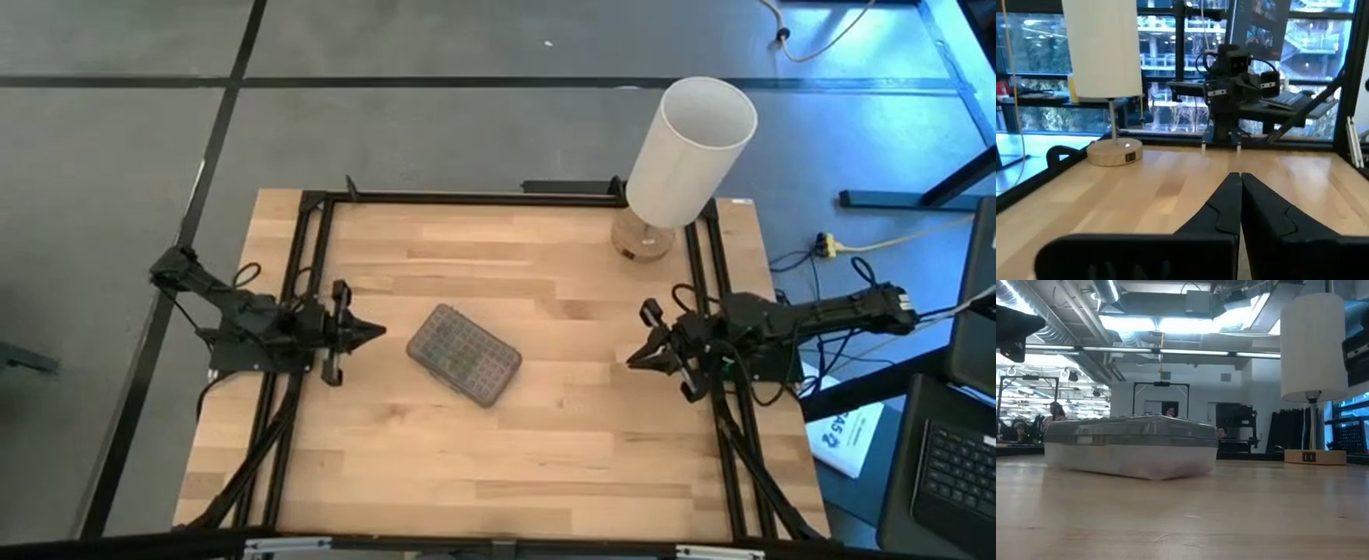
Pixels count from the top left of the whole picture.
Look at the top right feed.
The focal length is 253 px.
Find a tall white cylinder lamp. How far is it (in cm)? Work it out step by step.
Location: (1104, 47)
Opposite edges: (1071, 84), (1140, 79)
Apparent span = √((1140 - 1071)² + (84 - 79)²) = 69 px
Physical span ≈ 15.8 cm
Distance = focal length · physical span / apparent span = 253 · 15.8 / 69 = 57.9 cm
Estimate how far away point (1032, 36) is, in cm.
282.1
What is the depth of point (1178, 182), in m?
0.55
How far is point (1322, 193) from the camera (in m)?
0.52
